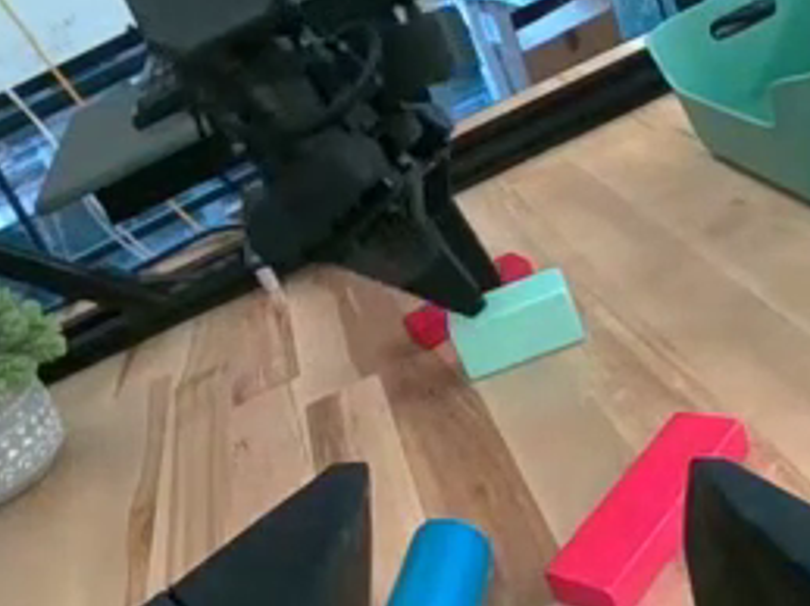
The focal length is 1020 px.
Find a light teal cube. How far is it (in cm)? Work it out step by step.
Pixel: (526, 326)
Opposite edges: (453, 346), (570, 303)
Apparent span = √((570 − 453)² + (346 − 303)²) = 125 px
Actual span ≈ 6.2 cm
Distance = focal length × actual span / apparent span = 1020 × 6.2 / 125 = 50.6 cm
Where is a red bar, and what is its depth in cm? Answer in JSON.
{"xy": [623, 545], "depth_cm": 34.3}
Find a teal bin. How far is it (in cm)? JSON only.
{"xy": [761, 54], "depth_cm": 65.1}
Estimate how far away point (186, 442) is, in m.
0.585
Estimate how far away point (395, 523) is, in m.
0.431
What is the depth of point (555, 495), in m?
0.406
